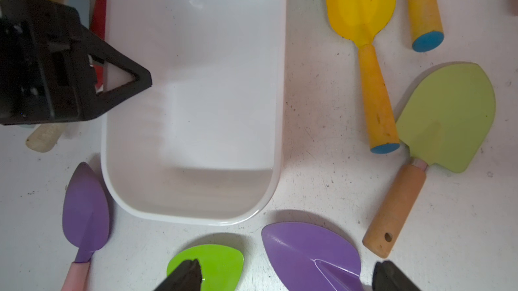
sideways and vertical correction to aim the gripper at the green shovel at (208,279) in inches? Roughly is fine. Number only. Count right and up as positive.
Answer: [-4, -5]
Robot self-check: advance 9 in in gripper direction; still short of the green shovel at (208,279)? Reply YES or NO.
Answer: NO
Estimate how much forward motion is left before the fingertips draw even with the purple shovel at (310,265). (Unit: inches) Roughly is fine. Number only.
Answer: 3
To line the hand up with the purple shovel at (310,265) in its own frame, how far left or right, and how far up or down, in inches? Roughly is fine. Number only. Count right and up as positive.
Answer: [1, -4]
